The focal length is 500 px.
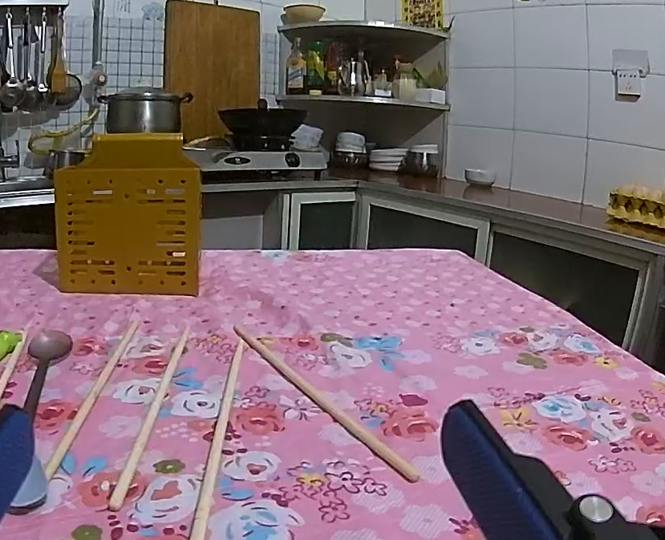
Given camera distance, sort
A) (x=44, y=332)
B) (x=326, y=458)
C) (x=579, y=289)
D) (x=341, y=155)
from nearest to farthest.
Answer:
(x=326, y=458) < (x=44, y=332) < (x=579, y=289) < (x=341, y=155)

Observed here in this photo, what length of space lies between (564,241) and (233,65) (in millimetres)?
1453

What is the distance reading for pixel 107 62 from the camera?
157.9 centimetres

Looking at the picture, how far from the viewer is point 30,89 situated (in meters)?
1.318

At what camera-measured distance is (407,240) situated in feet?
5.303

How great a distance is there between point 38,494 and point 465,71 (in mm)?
2128

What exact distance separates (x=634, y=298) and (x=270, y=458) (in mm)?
1092

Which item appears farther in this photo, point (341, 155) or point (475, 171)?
point (341, 155)

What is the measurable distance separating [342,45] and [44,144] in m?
1.310

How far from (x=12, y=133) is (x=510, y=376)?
169.1 cm

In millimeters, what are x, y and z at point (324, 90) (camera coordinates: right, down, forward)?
(-15, -769, 2035)

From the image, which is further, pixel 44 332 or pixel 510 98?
pixel 510 98

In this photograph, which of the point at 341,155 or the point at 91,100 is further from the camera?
the point at 341,155

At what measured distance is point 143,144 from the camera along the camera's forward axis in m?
0.516

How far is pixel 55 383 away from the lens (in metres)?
0.292

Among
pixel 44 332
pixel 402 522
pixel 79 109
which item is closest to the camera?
pixel 402 522

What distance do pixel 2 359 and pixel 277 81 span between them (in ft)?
6.516

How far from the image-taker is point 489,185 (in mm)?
1909

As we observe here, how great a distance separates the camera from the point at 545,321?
0.484 m

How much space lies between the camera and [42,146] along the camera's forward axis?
4.718 ft

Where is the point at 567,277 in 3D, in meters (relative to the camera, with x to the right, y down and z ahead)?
(0.633, 0.021, 1.216)

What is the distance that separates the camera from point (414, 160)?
204.7cm

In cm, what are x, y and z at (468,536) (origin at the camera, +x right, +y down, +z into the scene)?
(6.9, 12.3, 20.3)
